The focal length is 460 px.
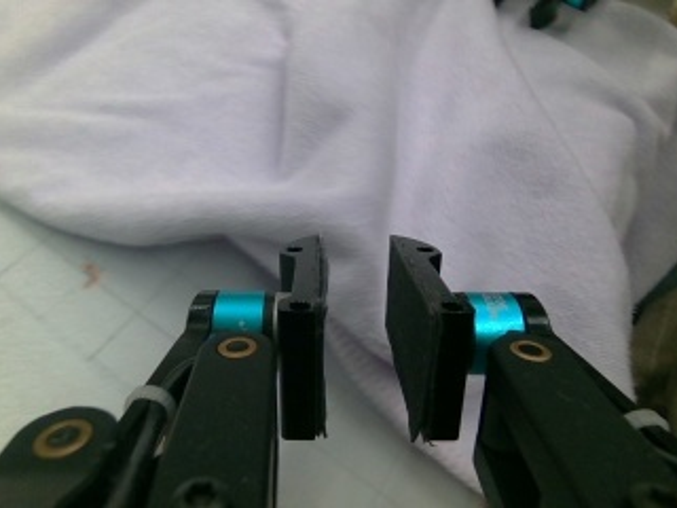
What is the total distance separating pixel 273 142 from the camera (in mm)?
205

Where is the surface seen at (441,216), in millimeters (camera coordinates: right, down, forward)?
(42, -15, 191)

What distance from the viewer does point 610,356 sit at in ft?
0.525

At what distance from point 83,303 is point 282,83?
0.140 meters

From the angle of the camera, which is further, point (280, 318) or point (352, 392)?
point (352, 392)

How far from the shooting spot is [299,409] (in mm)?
80

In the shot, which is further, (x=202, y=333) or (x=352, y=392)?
(x=352, y=392)

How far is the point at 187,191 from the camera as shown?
175 millimetres

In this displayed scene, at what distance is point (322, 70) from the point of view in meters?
0.217

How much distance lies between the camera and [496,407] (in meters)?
0.074

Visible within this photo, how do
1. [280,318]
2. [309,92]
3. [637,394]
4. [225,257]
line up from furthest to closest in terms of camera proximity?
[637,394] > [309,92] > [225,257] > [280,318]

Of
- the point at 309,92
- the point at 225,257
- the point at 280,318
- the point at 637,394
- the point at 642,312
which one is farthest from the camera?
the point at 642,312

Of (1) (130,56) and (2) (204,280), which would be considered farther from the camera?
(1) (130,56)

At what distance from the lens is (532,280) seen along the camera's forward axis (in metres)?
0.176

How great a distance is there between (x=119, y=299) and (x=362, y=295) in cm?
8.3

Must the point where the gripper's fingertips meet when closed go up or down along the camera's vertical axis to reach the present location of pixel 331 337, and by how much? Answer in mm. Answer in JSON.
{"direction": "down", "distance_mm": 20}

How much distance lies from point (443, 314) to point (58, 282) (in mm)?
137

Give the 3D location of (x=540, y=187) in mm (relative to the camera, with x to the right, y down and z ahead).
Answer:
(82, -27, 193)

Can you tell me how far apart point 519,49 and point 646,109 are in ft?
0.242

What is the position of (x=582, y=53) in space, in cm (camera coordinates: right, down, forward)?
(14.2, -11.7, 27.6)

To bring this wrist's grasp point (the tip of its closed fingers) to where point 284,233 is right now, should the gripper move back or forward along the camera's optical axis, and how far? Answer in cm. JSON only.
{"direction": "forward", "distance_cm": 4.9}

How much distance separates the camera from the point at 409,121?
21.9 cm

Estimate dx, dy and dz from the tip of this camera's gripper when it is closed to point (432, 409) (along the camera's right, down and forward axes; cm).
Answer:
(1.4, 2.0, -3.3)

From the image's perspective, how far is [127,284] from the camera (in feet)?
0.514

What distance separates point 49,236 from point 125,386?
67mm

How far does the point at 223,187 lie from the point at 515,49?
0.194m

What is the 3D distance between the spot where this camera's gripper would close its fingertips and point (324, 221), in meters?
0.054
